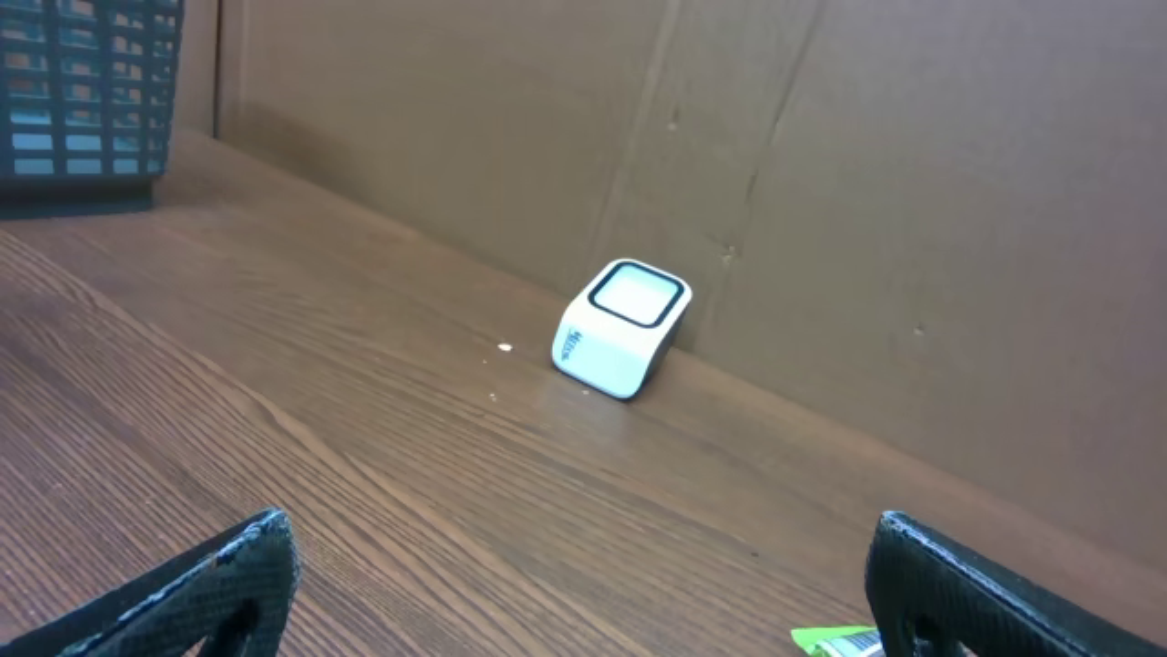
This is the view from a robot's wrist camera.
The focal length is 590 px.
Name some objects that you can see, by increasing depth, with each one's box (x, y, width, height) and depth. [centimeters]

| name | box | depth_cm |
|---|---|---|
| white cube device | [551, 259, 142, 141] | 51.1 |
| dark plastic basket | [0, 0, 184, 215] | 51.9 |

